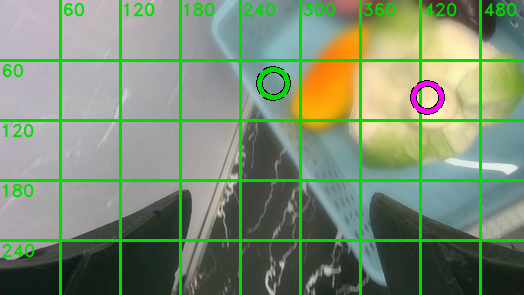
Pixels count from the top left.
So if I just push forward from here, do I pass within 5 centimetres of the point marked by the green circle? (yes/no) no
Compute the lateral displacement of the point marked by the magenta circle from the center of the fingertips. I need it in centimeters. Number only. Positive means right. 10.5
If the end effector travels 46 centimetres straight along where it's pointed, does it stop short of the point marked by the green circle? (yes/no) no
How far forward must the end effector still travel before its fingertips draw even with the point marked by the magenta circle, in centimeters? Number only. 9.2
